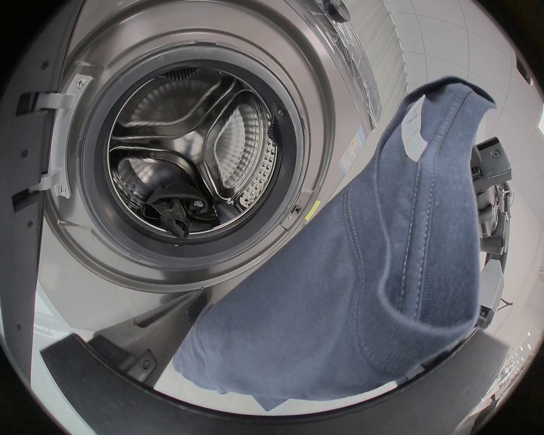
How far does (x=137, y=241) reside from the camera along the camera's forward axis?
0.17 meters

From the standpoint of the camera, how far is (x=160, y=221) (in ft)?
0.79

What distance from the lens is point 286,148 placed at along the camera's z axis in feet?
0.79

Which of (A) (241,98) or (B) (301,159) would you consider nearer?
(B) (301,159)

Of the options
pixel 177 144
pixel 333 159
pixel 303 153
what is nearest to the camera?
pixel 303 153

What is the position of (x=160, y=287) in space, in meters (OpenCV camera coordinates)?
(-0.205, 0.131, 0.214)

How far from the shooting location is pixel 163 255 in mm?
198

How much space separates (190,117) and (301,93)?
12.04 inches

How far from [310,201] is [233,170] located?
12.69 inches

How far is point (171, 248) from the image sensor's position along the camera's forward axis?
0.737 ft

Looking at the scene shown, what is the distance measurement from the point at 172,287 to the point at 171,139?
1.187ft

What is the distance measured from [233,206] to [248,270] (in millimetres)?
267

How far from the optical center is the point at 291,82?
0.512ft

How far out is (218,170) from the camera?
1.511 feet

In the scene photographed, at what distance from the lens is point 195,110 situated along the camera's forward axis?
311 mm

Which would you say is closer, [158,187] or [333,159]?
[333,159]

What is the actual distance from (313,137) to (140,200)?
50.5 cm

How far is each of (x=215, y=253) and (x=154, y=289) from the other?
137mm

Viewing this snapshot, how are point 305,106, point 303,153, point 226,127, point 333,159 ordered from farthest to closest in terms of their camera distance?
point 226,127, point 333,159, point 303,153, point 305,106

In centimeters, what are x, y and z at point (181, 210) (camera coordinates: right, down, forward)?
(-19.1, -1.2, 28.4)

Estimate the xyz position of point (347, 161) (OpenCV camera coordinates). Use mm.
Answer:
(184, -133, 318)

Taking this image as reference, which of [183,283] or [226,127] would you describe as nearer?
[183,283]

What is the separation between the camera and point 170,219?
247mm
